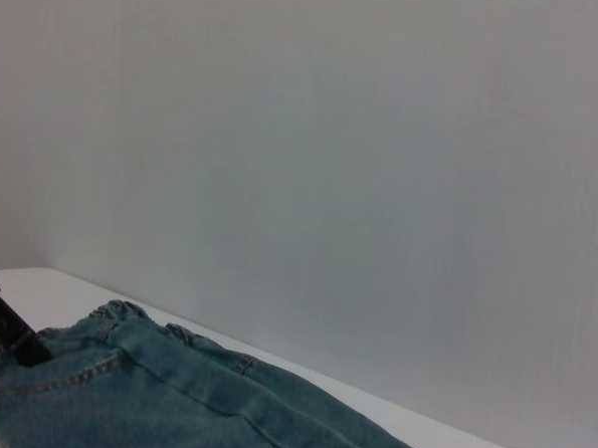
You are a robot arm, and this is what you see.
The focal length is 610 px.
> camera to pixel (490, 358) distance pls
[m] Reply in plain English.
0.450 m or so.
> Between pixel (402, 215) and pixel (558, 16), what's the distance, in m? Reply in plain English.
Around 0.178 m.
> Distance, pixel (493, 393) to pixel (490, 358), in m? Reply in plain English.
Around 0.026 m.
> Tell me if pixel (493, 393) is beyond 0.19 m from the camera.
yes
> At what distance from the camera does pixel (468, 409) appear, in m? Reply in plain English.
The depth is 0.466 m.
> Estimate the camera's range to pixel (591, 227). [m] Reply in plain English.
The depth is 0.396 m.
